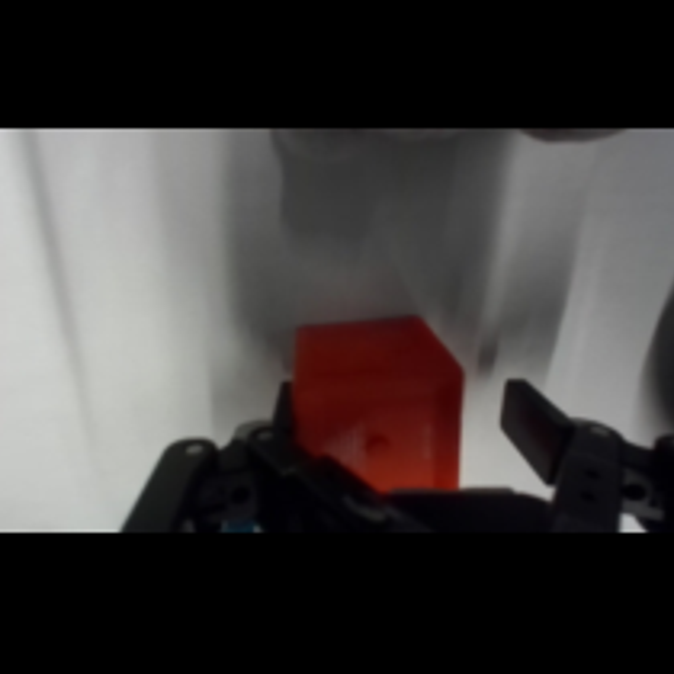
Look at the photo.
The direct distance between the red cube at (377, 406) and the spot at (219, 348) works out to 8.1 cm.
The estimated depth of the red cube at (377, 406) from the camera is 11.9 cm.
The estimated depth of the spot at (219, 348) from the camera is 16.7 cm.
